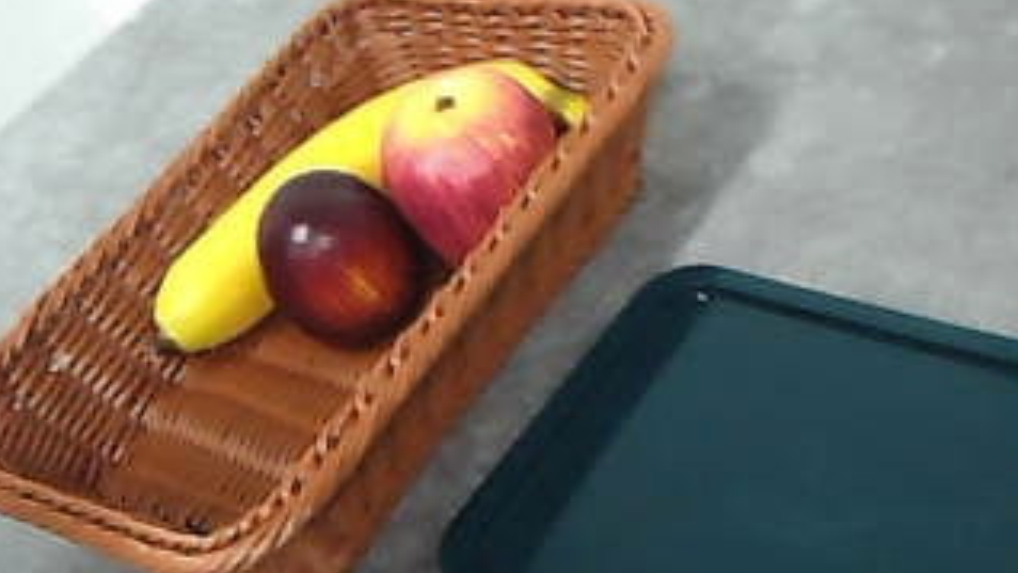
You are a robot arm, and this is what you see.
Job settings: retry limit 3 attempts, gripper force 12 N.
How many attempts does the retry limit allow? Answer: 3 attempts
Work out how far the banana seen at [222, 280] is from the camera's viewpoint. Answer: approx. 22.2 in
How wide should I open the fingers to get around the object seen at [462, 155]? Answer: approx. 2.6 in
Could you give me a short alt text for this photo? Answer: A brown woven basket of fruit sits beside a dark teal tray on a grey surface.
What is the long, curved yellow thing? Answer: It is a banana.
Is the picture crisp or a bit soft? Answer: A bit soft and blurry
